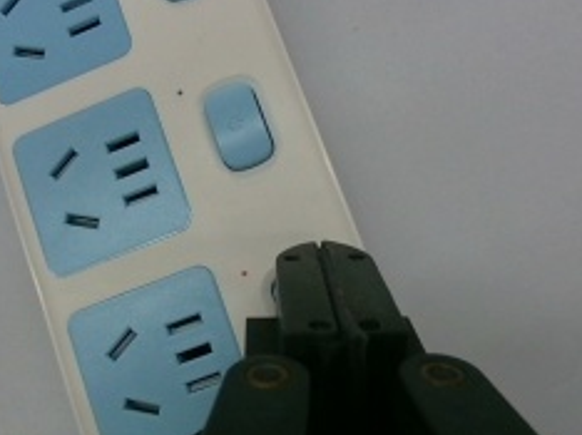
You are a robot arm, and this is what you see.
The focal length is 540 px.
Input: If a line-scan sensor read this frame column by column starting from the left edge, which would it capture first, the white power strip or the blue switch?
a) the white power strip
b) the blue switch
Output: a)
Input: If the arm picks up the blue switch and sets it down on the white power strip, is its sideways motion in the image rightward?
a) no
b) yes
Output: a)
